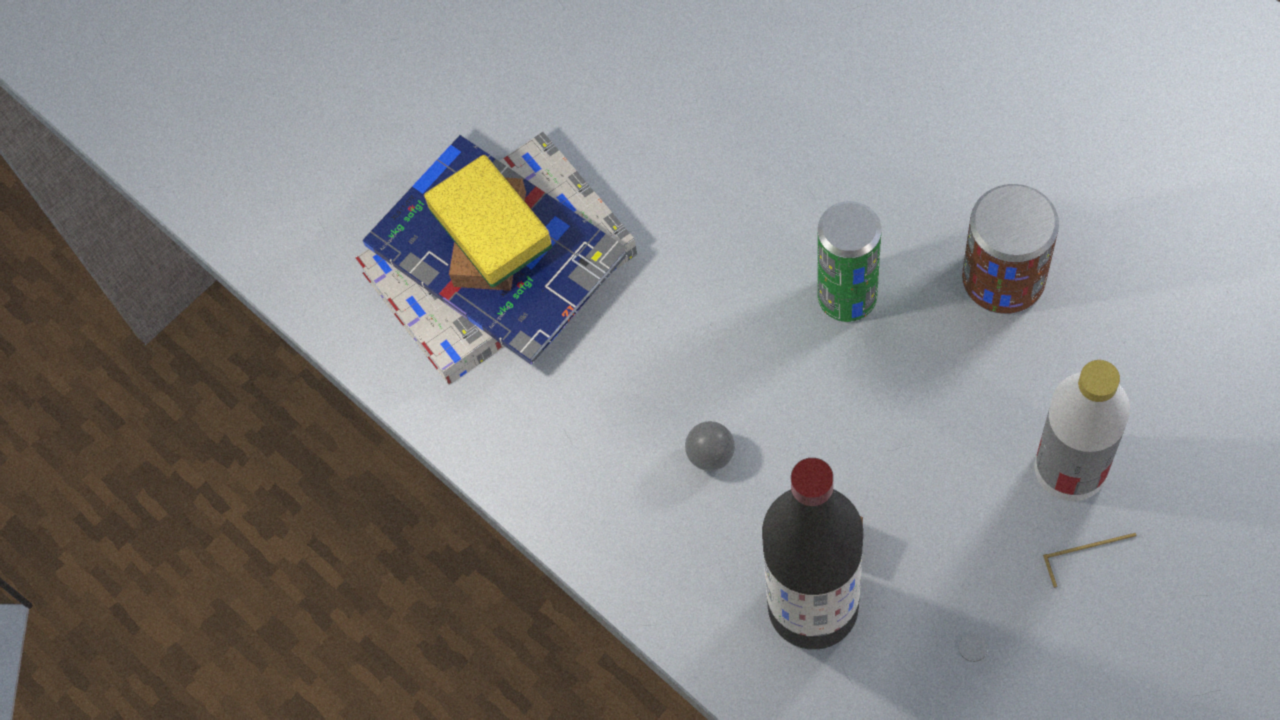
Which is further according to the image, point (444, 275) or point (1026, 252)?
point (444, 275)

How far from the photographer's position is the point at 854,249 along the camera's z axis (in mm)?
1631

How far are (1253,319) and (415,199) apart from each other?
0.751 m

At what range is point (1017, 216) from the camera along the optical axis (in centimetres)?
165.8

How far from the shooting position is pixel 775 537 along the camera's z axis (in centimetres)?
145.9

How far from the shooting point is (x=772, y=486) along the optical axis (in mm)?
1694

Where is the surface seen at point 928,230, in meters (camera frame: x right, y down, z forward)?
(0.261, -0.117, 1.783)

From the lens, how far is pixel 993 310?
1.736 metres

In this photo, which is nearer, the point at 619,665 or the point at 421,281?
the point at 421,281

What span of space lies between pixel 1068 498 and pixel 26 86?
1069 millimetres

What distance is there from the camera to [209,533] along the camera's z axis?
266.5 cm

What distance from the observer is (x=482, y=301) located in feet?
5.715

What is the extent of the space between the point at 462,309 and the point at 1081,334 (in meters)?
0.545

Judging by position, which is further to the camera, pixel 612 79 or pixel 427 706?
pixel 427 706

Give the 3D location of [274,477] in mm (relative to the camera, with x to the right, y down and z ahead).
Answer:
(-499, 160, 2691)

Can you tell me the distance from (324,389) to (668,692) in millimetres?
648

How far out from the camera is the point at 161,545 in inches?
104.85

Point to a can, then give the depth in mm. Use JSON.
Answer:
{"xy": [1009, 248], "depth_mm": 1646}

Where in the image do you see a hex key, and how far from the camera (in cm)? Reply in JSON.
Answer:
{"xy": [1077, 549], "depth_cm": 164.6}
